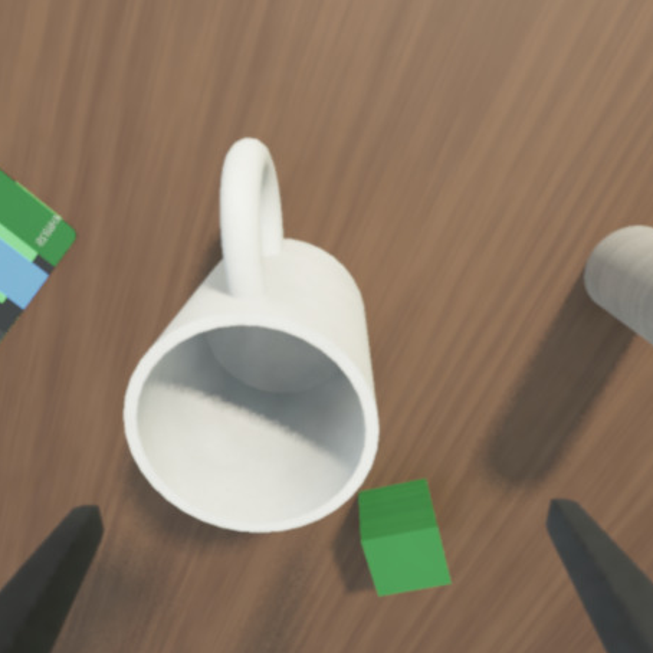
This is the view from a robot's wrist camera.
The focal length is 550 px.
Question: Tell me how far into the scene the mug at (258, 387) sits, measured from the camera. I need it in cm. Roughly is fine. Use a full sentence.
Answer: The mug at (258, 387) has a depth from the camera of 22 centimeters.

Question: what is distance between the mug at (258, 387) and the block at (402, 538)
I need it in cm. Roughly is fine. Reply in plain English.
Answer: Straight-line distance, the mug at (258, 387) to the block at (402, 538): 8 centimeters.

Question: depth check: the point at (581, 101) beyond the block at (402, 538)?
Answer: No

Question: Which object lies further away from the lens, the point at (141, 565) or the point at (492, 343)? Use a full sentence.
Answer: Of the pair the point at (141, 565) and the point at (492, 343), the one farther out is the point at (141, 565).

